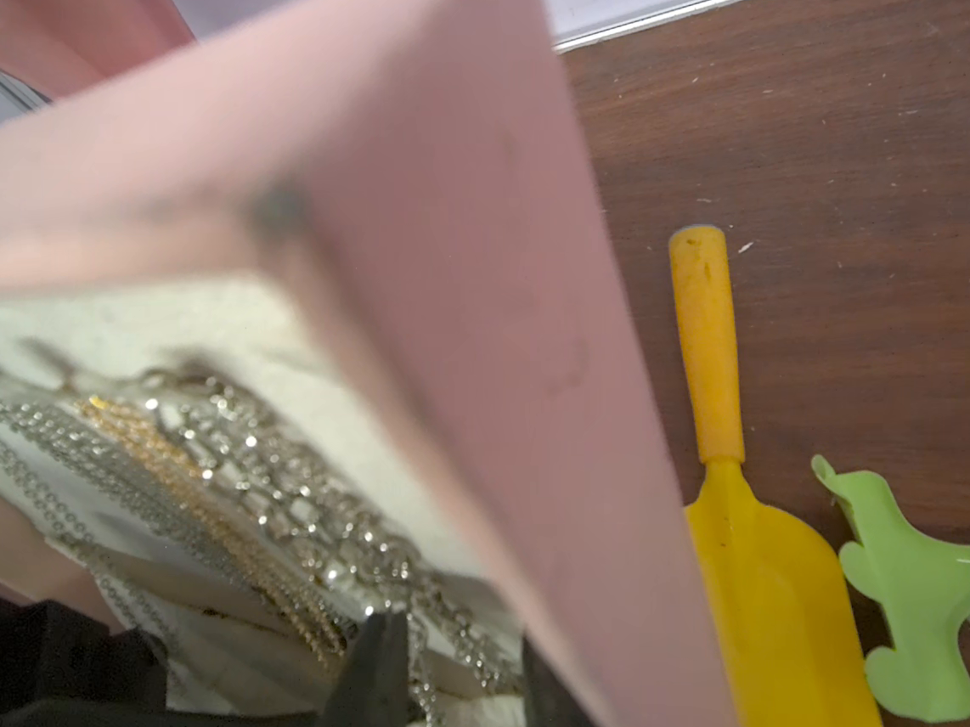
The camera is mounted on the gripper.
To line up with the yellow shovel, the gripper must shift right.
The along-axis distance from the fingertips to the yellow shovel works out to 7.3 centimeters.
